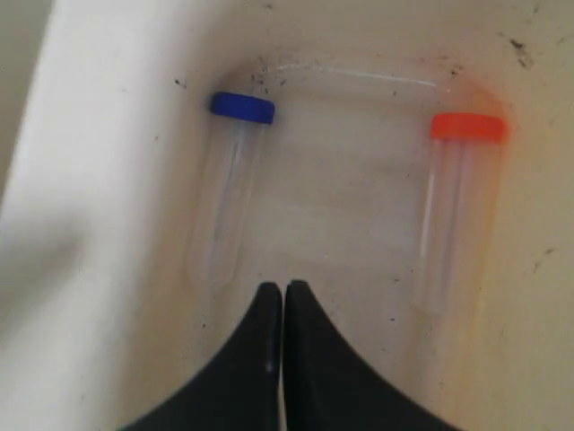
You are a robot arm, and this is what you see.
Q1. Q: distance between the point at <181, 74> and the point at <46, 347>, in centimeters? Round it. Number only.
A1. 13

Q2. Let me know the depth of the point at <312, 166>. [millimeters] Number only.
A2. 264

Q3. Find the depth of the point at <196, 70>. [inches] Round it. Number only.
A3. 9

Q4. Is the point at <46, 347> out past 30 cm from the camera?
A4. No.

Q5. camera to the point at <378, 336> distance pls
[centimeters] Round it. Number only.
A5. 25

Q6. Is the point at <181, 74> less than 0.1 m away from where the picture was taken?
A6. No.

